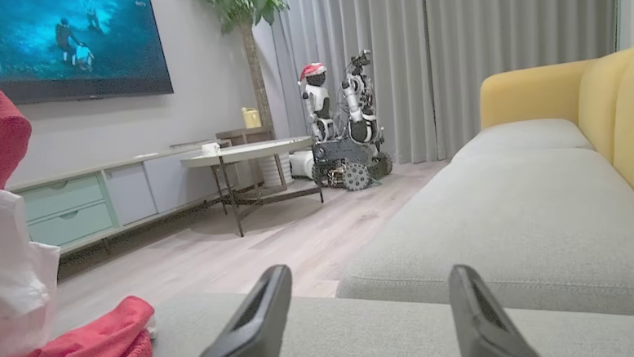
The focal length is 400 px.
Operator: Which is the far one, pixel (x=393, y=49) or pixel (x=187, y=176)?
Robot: Pixel (x=393, y=49).
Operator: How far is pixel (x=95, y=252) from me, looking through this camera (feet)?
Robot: 8.3 feet.
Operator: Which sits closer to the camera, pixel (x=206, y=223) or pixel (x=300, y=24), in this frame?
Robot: Pixel (x=206, y=223).
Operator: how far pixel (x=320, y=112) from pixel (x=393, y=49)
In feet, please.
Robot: 2.8 feet.
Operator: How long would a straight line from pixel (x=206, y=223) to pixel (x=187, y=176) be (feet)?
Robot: 1.1 feet.
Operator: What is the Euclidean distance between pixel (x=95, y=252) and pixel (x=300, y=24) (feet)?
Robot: 9.1 feet.
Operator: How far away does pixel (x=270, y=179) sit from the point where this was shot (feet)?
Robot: 12.1 feet.
